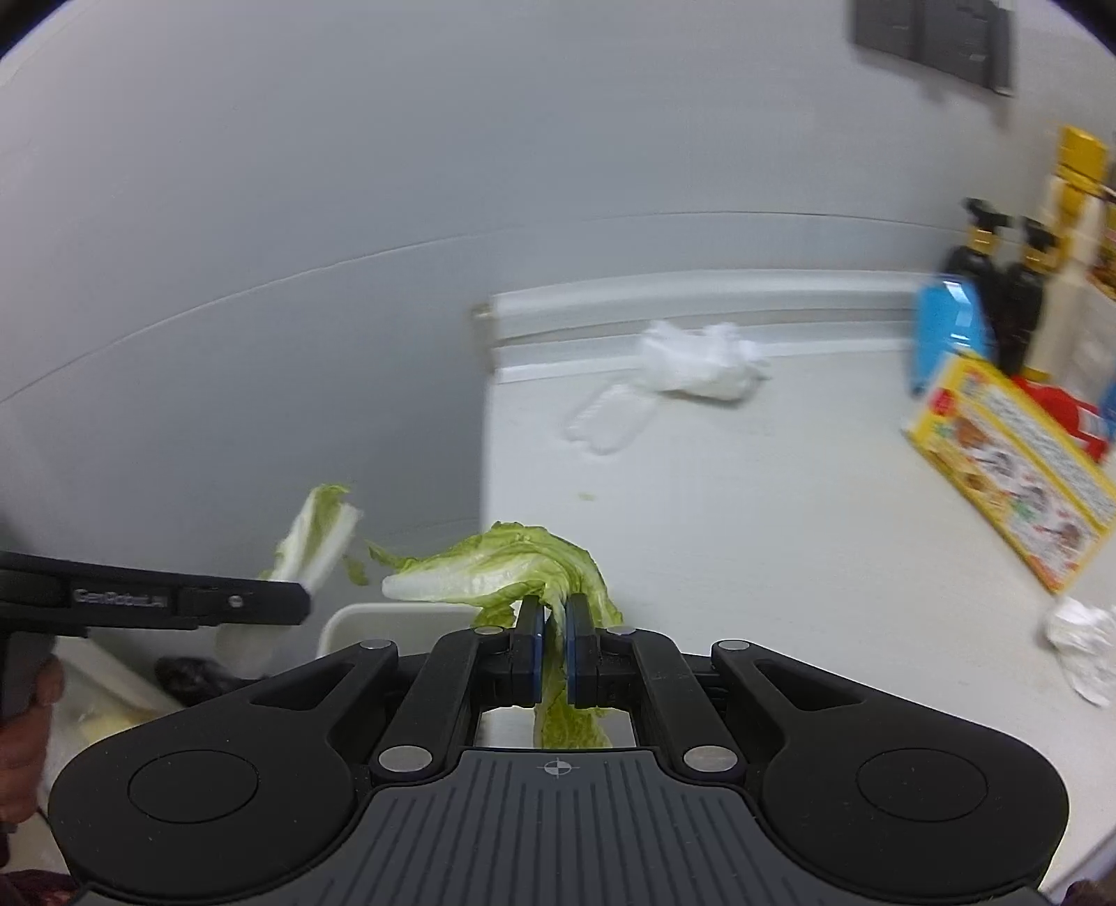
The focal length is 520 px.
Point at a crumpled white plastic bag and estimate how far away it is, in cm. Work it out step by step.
Location: (698, 359)
Edges: (698, 397), (703, 328)
Apparent size = sqrt((703 - 698)^2 + (397 - 328)^2) = 69 px
Actual size ≈ 4.7 cm
Distance from the camera = focal length * actual size / apparent size = 520 * 4.7 / 69 = 35.4 cm
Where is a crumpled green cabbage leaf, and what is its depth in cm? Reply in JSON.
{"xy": [503, 565], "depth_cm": 15.0}
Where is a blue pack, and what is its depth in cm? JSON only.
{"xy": [946, 328], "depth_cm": 29.9}
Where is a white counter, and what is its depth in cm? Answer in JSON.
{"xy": [768, 523], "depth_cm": 27.4}
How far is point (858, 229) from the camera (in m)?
0.334
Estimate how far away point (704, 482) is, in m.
0.300
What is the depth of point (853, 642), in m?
0.218
